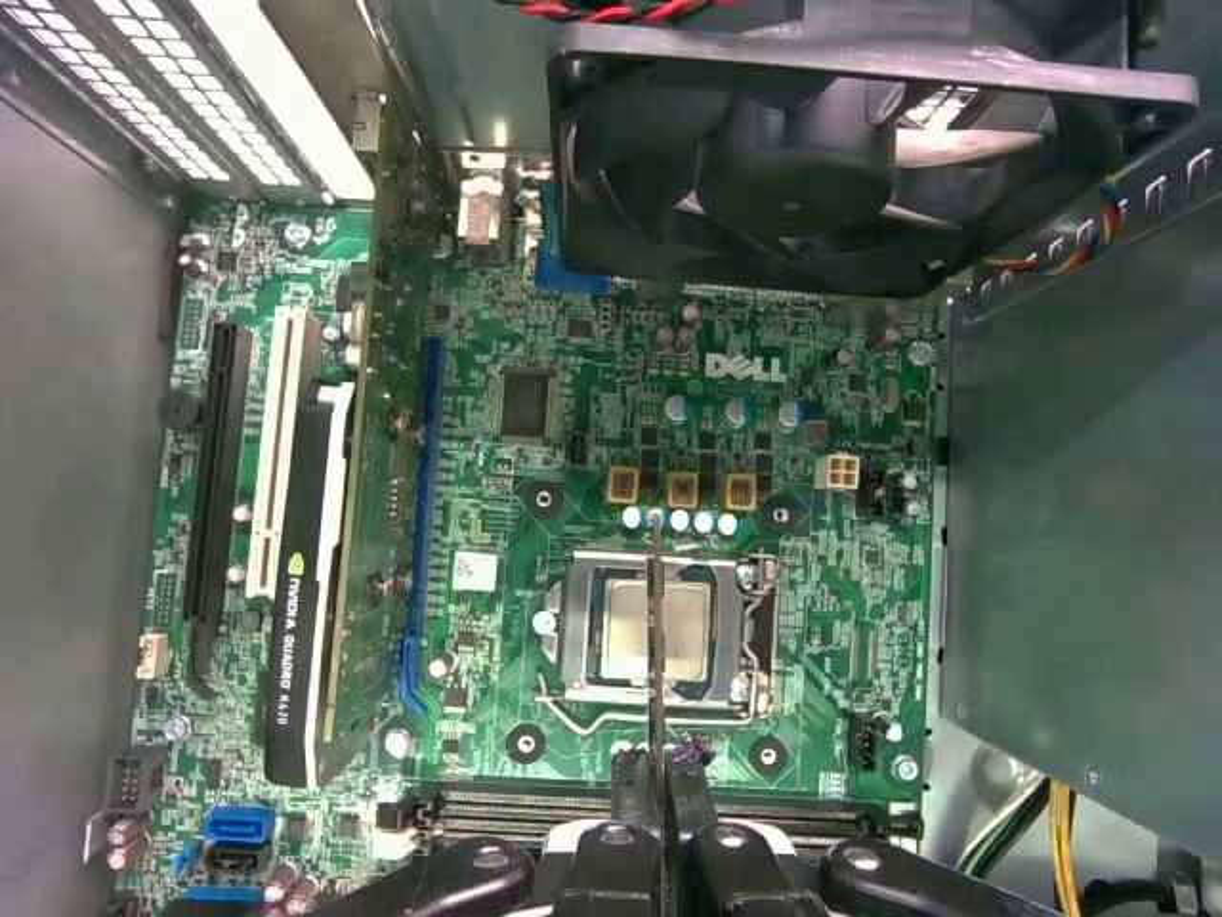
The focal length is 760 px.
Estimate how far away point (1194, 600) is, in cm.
14.8
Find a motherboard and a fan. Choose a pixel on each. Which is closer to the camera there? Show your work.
Motherboard: pixel (434, 440), depth ≈ 23.0 cm
Fan: pixel (739, 161), depth ≈ 13.6 cm
Compare the depths: 13.6 < 23.0
Answer: fan
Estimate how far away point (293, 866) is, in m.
0.225
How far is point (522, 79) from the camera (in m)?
0.167
